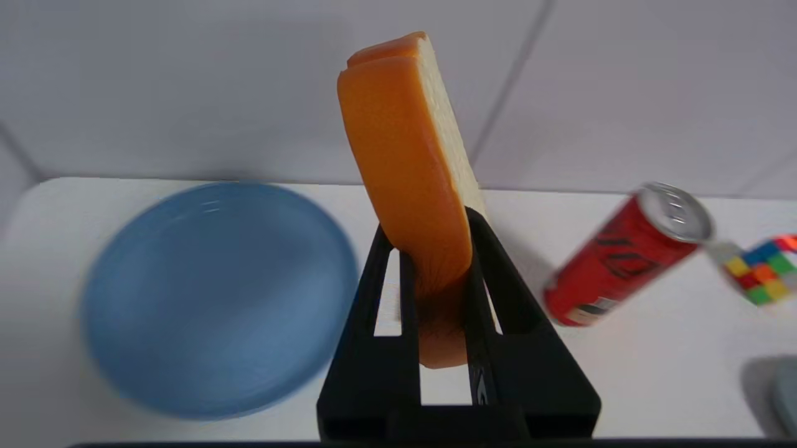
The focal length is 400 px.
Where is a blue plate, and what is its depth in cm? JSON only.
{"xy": [211, 292], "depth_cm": 32.8}
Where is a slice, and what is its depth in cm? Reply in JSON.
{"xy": [411, 161], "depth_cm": 10.1}
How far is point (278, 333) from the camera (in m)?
0.319
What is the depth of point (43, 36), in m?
0.270
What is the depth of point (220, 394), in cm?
28.4
